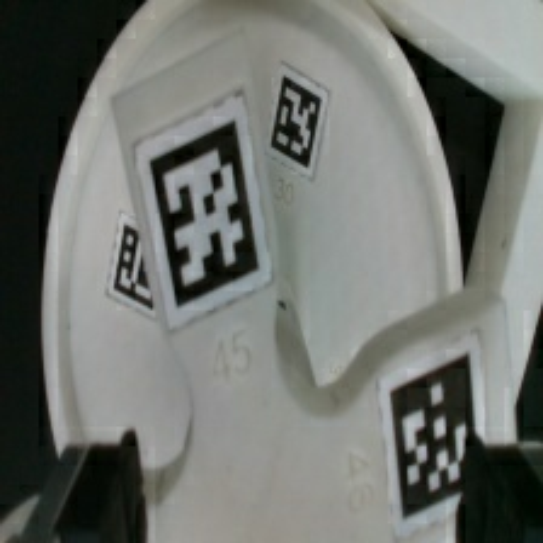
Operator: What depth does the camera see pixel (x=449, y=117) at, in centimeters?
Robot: 19.5
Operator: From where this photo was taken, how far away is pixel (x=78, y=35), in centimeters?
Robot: 18.4
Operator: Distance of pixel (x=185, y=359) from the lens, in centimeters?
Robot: 8.6
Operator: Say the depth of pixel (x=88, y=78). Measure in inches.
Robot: 7.3
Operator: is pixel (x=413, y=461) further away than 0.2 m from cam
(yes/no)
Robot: No
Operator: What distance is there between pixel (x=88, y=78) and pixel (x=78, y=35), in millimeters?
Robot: 12
